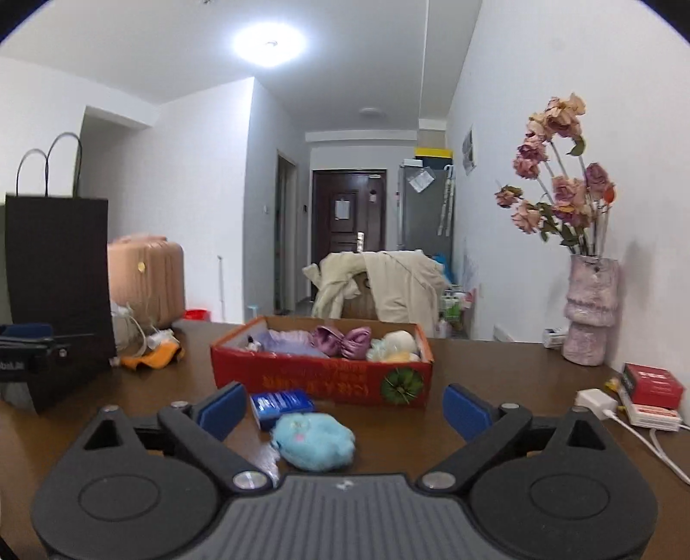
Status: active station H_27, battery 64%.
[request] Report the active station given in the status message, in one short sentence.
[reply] The active station is H_27.
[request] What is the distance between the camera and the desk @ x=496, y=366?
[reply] 22.2 inches
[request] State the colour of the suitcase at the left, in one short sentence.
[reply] The suitcase is pink.
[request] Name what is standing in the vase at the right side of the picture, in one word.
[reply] Flowers
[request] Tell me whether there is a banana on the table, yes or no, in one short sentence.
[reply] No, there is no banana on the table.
